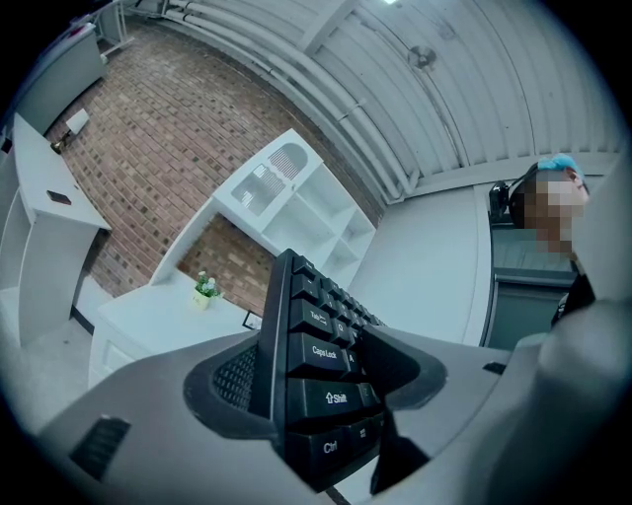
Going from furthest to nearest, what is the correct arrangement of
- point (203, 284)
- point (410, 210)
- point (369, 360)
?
point (410, 210)
point (203, 284)
point (369, 360)

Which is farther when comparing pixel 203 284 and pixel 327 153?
pixel 327 153

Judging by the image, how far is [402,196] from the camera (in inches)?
57.16

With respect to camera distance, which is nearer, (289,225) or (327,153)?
(289,225)

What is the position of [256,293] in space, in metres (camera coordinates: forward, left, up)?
(1.011, 0.430, -0.291)

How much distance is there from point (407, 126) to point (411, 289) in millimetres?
1570

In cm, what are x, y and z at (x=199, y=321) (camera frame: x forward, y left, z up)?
(58.2, 56.6, -33.2)

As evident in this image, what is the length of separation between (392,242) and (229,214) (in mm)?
1456

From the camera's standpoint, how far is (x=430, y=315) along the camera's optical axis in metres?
0.83

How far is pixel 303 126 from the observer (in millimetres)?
1182

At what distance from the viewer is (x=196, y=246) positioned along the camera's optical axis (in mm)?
796

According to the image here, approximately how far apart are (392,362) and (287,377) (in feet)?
0.20

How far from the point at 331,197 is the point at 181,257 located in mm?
1147

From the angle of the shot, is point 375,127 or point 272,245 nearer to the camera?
point 272,245

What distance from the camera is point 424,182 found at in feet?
4.51

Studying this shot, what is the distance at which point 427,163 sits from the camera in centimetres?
127.8

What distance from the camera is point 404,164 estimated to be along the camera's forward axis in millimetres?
1450

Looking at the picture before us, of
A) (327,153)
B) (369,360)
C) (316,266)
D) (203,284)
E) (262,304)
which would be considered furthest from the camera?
(327,153)

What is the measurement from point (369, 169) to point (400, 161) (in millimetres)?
464

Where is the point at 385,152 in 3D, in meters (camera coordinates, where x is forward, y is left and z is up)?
(1.126, -0.630, 0.916)

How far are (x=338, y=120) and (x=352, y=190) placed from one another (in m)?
0.70

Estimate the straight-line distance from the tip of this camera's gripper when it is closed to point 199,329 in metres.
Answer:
0.74

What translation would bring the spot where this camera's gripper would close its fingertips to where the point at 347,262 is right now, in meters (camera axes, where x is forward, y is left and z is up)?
(1.079, -0.244, -0.026)

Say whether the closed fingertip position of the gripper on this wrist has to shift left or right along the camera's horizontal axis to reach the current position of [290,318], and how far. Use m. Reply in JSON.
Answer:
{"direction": "left", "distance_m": 0.025}

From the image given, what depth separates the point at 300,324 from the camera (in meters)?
0.09

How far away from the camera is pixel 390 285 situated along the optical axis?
119.1 cm

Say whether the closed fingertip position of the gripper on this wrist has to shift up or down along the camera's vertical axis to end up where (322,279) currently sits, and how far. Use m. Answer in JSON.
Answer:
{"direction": "up", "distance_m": 0.030}
